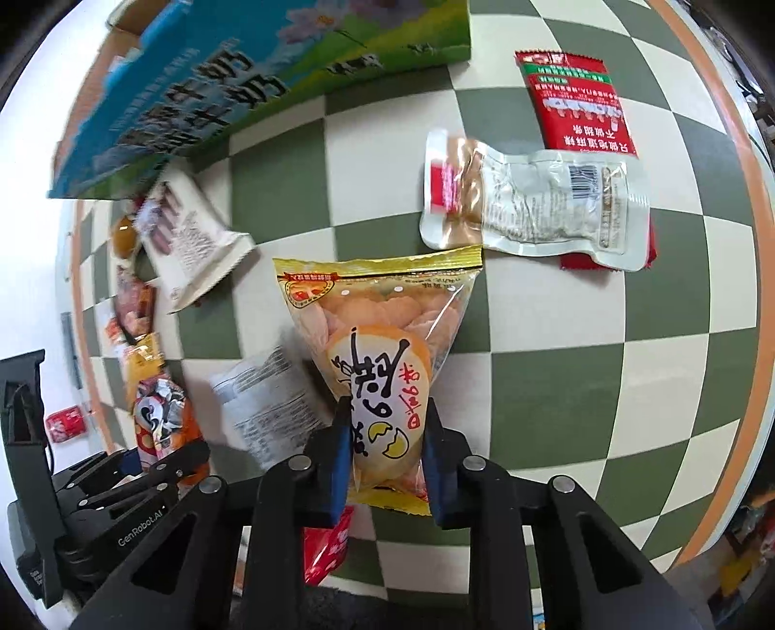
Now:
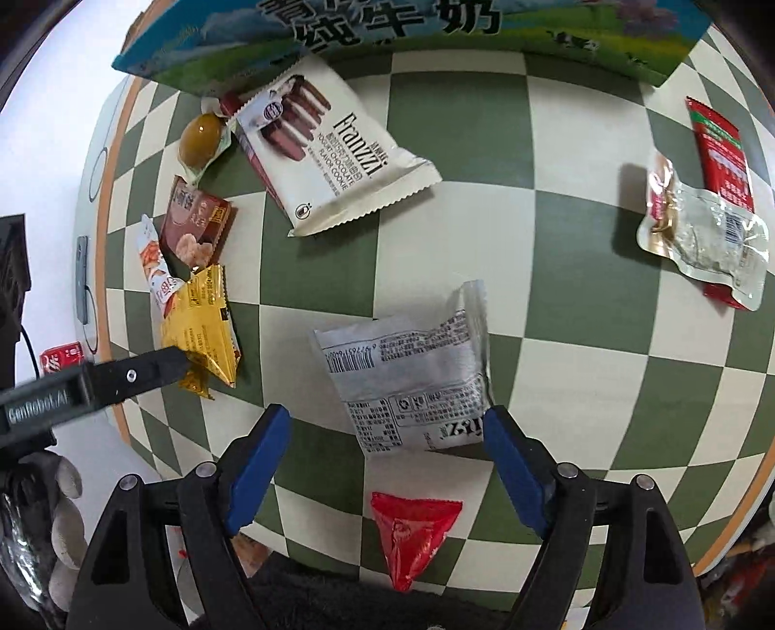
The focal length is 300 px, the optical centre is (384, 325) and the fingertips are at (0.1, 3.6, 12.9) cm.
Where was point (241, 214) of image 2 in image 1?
[159, 291]
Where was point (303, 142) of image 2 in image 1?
[169, 240]
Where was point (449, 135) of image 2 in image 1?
[266, 201]
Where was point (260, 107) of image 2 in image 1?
[146, 214]
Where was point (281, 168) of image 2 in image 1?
[161, 262]
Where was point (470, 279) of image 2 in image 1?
[287, 320]
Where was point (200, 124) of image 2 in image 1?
[122, 224]
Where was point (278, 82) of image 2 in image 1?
[155, 189]
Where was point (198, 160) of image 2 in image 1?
[125, 255]
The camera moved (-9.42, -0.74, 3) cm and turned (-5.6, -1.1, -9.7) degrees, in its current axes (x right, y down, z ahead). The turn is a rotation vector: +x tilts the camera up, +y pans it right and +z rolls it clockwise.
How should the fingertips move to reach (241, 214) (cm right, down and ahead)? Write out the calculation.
Match in image 1: (159, 291)
Lens distortion: too large to triangulate
Estimated depth ≈ 20.2 cm
Right of the camera ≈ -11.1 cm
Down from the camera ≈ -8.6 cm
Offset = (right, down, depth) - fingertips = (-11.1, -8.6, 20.2) - (0.1, 3.6, 12.9) = (-11.2, -12.2, 7.3) cm
If I closed now, would that point be between the fingertips? no
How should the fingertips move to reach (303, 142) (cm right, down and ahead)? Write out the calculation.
Match in image 1: (169, 240)
Lens distortion: too large to triangulate
Estimated depth ≈ 15.5 cm
Right of the camera ≈ -5.0 cm
Down from the camera ≈ -11.3 cm
Offset = (right, down, depth) - fingertips = (-5.0, -11.3, 15.5) - (0.1, 3.6, 12.9) = (-5.1, -14.9, 2.6) cm
If I closed now, would that point be between the fingertips? no
